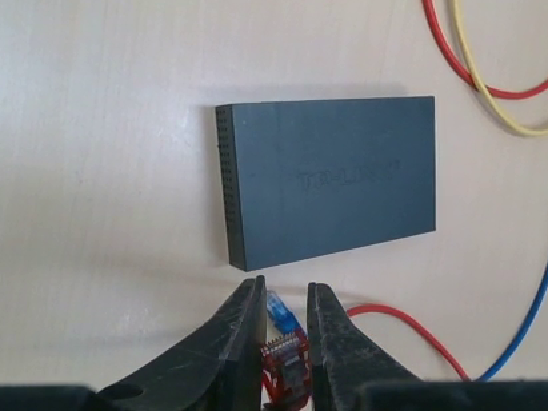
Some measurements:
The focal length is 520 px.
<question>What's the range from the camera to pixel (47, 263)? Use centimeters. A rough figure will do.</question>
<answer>28 cm.</answer>
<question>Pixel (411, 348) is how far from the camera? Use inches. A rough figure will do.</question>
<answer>16 in.</answer>
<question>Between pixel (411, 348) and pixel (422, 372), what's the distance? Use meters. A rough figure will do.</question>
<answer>0.03 m.</answer>
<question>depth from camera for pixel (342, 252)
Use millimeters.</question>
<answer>374 mm.</answer>
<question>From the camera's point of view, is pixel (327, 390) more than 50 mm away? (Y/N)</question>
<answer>Y.</answer>
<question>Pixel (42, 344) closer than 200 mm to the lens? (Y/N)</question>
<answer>N.</answer>
